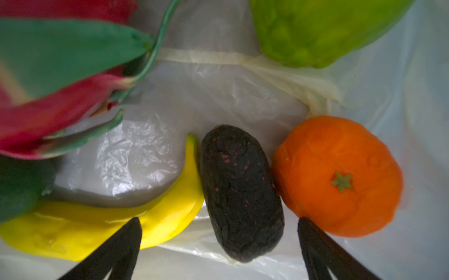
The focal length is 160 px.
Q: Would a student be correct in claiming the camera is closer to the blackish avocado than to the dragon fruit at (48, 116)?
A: no
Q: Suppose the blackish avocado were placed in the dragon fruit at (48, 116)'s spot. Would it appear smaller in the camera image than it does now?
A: no
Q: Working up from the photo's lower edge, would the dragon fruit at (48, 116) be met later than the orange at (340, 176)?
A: yes
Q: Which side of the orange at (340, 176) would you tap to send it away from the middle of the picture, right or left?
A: left
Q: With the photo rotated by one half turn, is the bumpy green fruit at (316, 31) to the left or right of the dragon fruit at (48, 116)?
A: left
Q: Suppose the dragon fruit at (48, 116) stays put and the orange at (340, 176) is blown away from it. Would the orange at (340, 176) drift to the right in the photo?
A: yes
